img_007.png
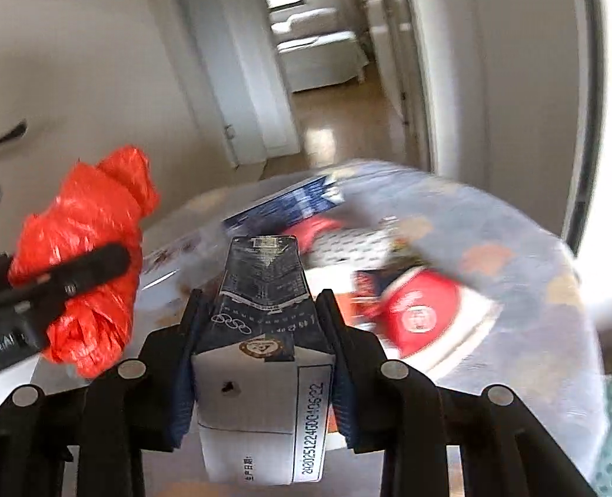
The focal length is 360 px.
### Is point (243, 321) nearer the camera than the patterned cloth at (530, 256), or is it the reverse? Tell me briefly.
Going with point (243, 321).

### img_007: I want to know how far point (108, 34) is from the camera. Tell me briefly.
69 cm, roughly.

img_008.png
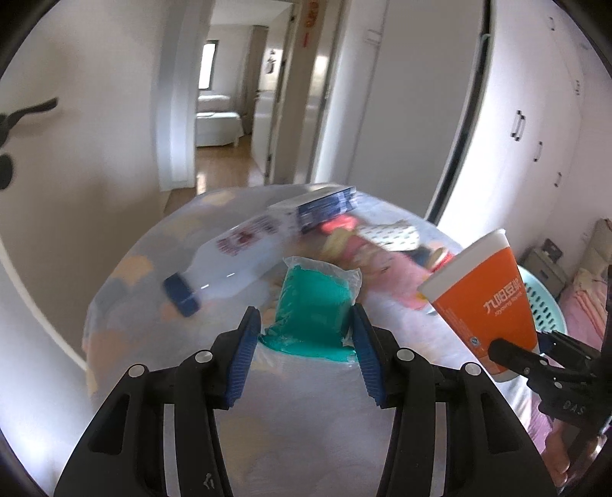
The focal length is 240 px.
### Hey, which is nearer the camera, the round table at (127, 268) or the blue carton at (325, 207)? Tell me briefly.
Looks like the round table.

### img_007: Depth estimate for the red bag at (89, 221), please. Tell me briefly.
That's 15 cm.

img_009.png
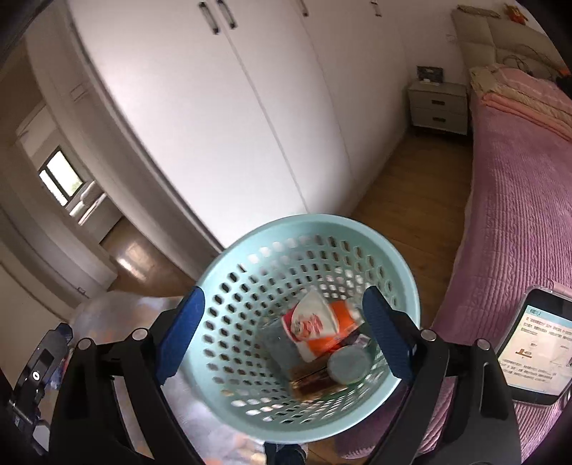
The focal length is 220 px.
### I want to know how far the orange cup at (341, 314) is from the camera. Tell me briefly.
About 33 cm.

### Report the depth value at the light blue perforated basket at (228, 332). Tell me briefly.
Estimated at 30 cm.

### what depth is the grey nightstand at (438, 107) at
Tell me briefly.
Looks like 116 cm.

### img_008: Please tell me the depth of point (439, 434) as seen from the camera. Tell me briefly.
Looks like 14 cm.

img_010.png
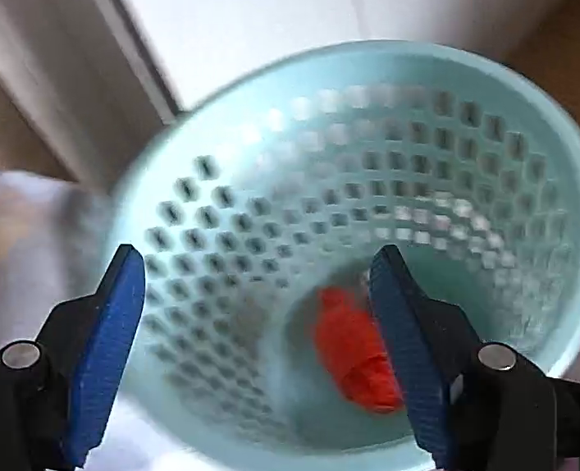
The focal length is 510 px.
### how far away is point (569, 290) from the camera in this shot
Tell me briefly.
About 19 cm from the camera.

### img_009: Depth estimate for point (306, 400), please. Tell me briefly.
That's 26 cm.

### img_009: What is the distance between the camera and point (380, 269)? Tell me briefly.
Point (380, 269) sits about 23 cm away.

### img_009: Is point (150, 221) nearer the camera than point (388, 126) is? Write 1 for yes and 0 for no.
1

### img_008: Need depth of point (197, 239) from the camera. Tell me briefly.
I'd estimate 28 cm.

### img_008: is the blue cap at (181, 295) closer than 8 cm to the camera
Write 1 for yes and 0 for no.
0

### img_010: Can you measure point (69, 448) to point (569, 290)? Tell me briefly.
I'd say 20 cm.

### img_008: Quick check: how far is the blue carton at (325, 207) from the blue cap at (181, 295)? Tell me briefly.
They're about 21 cm apart.

